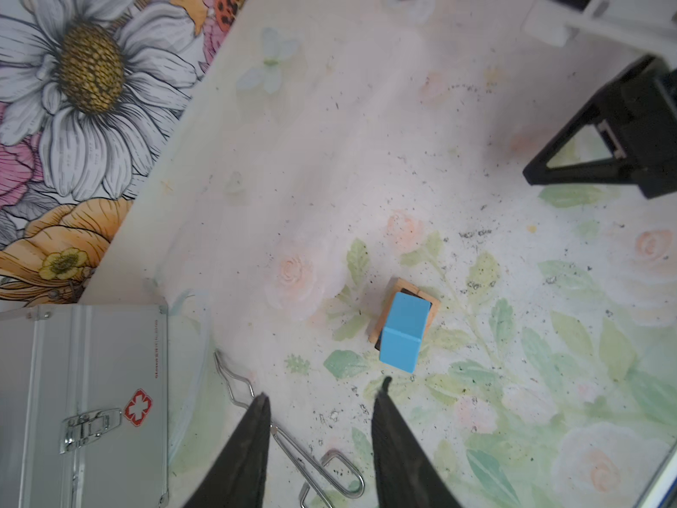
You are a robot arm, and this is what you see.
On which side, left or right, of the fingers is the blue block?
Right

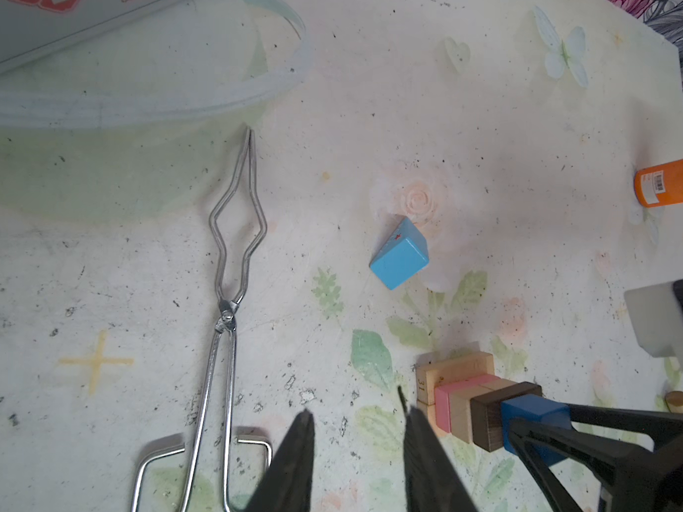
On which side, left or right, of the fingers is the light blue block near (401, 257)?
Right

